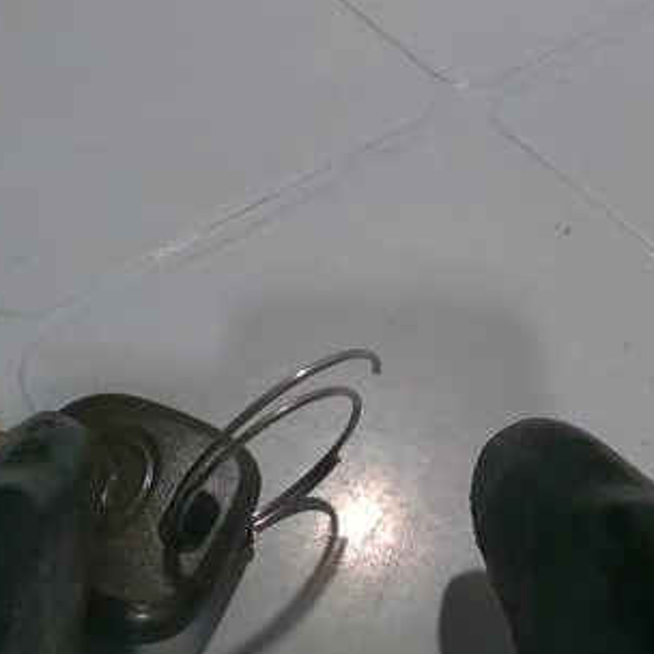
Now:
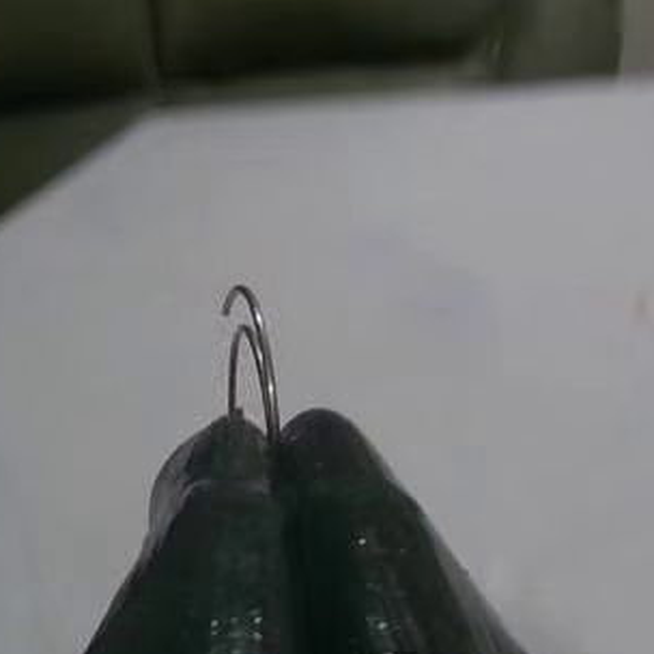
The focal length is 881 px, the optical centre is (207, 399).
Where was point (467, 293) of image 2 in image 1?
out of view
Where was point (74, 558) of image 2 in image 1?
[5, 91]
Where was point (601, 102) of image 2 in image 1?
out of view
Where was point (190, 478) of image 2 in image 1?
on the gripper
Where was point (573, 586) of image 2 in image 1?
[639, 120]
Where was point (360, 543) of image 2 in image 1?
on the gripper
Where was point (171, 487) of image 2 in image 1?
on the gripper
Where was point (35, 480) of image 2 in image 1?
out of view
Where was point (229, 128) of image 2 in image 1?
out of view
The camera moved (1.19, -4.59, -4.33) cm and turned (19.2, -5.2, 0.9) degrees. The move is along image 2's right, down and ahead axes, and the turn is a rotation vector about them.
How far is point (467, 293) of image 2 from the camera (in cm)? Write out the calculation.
In image 1: out of view, so can't triangulate
Depth ≈ 38.5 cm
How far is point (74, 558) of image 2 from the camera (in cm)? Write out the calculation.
In image 1: (5, 91)
Lens distortion: small
With the camera's turn undone = (5, 91) rotated by (-19.2, 5.2, -0.9) degrees = (95, 403)
Disparity in y = 403 - 558 = -155 px
Pixels from centre = 403 - 399 = 4 px
Depth = (focal length · move down - pixels from centre · move ahead) / disparity = (881 · (-4.59) - 4 · (-4.33)) / (-155) = (-4043.79 - (-17.32)) / (-155) = -4026.47 / (-155) = 26.0 cm
